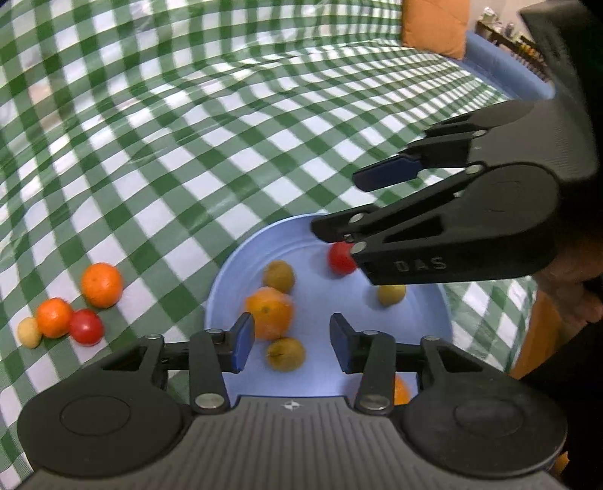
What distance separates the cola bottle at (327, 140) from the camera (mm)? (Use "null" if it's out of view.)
null
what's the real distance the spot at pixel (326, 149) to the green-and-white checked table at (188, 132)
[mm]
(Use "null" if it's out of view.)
179
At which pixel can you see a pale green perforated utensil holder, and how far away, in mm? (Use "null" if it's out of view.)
null
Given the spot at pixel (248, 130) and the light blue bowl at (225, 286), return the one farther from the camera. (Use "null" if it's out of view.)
spot at pixel (248, 130)
